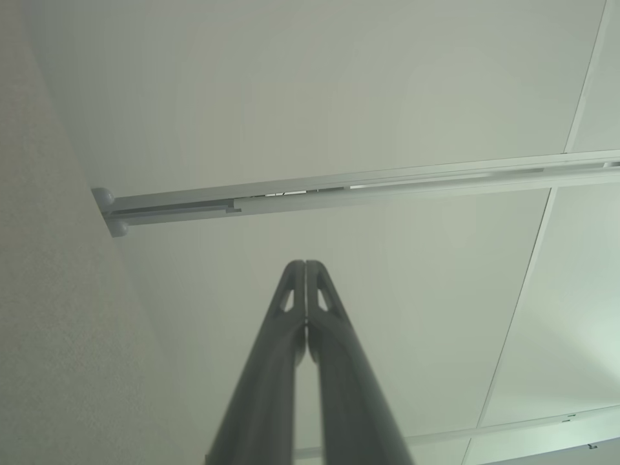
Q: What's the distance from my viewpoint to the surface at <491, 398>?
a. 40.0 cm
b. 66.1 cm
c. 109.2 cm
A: c. 109.2 cm
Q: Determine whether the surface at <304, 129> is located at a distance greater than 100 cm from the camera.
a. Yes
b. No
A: b. No
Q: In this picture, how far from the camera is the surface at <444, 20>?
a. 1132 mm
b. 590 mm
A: b. 590 mm
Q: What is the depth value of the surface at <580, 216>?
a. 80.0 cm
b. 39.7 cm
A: a. 80.0 cm
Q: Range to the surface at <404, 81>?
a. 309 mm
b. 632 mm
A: b. 632 mm
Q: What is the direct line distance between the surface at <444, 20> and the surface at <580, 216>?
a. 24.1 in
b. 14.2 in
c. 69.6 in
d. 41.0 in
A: a. 24.1 in
